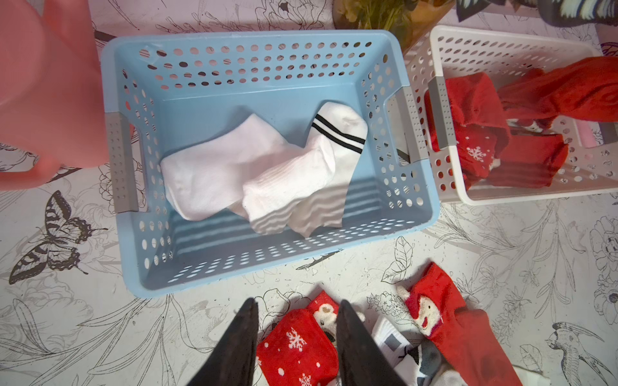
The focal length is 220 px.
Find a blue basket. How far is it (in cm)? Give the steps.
Location: (234, 36)
Edges: (111, 170), (421, 132)
Span in pixels = √((421 - 111)² + (170 - 132)²) = 312 px
True span ≈ 29.2 cm
Distance = focal length × true span / span in pixels = 220 × 29.2 / 312 = 20.6 cm
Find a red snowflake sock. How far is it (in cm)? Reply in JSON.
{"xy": [298, 348], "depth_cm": 23.7}
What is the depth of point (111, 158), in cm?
17.3
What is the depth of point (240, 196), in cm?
25.6
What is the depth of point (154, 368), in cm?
22.9
